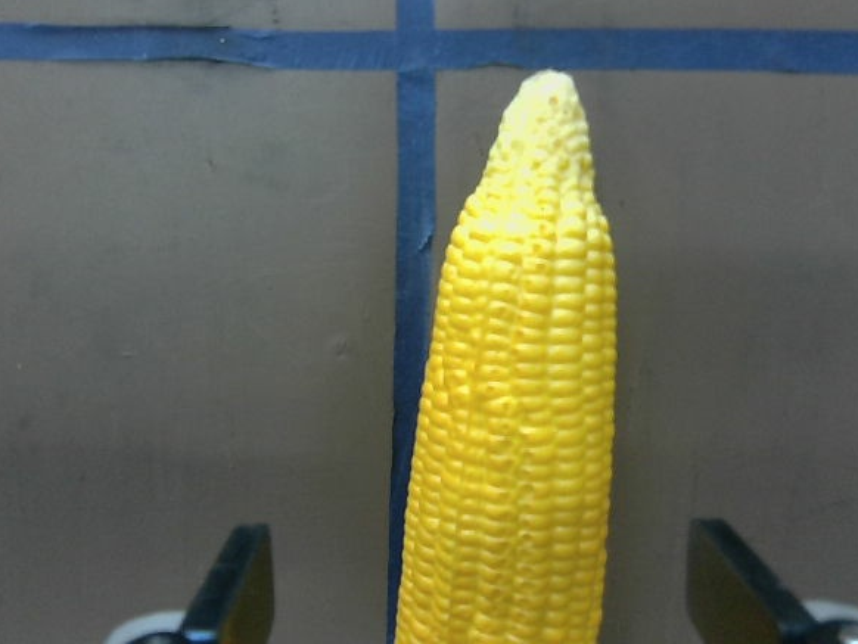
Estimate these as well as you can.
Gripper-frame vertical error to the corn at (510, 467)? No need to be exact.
Around 2 cm up, I think.
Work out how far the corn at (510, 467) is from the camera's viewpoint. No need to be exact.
15 cm or so.
